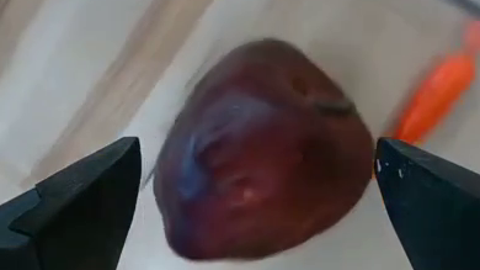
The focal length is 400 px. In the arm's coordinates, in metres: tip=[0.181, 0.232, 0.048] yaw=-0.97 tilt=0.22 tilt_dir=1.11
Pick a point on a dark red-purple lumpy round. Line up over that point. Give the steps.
Dark red-purple lumpy round: at (260, 153)
Where the gripper would land: (263, 157)
Gap right in the picture ≈ -0.001 m
Gap up in the picture ≈ 0.003 m
Picture right, in the arm's axes = (cos(yaw), sin(yaw)) = (cos(-0.97), sin(-0.97)) = (0.565, -0.825)
Picture up, in the arm's axes = (-sin(yaw), cos(yaw)) = (0.825, 0.565)
Move = gap right × picture right + gap up × picture up = -0.001 × (0.565, -0.825) + 0.003 × (0.825, 0.565) = (0.002, 0.003) m
New position = tip + move = (0.181, 0.232) + (0.002, 0.003) = (0.183, 0.235) m
Distance to move = √(0.002² + 0.003²) = 0.004 m
Already lined up (within 0.02 m)? 0.004 < 0.02, so yes
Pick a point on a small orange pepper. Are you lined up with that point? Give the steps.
Small orange pepper: at (436, 98)
Where the gripper would land: (263, 157)
Gap right in the picture ≈ 0.065 m
Gap up in the picture ≈ 0.008 m
Picture right, in the arm's axes = (cos(yaw), sin(yaw)) = (cos(-0.97), sin(-0.97)) = (0.565, -0.825)
Picture up, in the arm's axes = (-sin(yaw), cos(yaw)) = (0.825, 0.565)
Move = gap right × picture right + gap up × picture up = 0.065 × (0.565, -0.825) + 0.008 × (0.825, 0.565) = (0.043, -0.049) m
New position = tip + move = (0.181, 0.232) + (0.043, -0.049) = (0.224, 0.183) m
Distance to move = √(0.043² + (-0.049)²) = 0.065 m
Lined up (within 0.02 m)? 0.065 ≥ 0.02, so no
